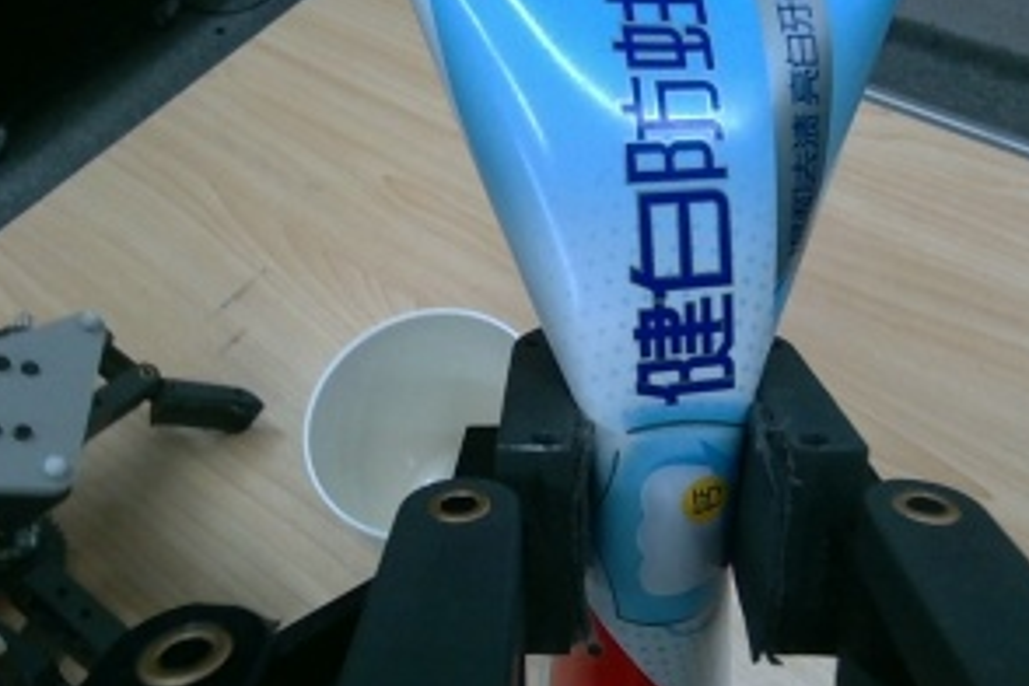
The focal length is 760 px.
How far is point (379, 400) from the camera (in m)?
0.257
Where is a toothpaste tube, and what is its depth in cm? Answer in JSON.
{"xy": [656, 43], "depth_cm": 7.3}
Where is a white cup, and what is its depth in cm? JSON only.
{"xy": [407, 390], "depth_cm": 26.4}
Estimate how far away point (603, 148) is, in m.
0.073
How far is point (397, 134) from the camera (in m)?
0.432
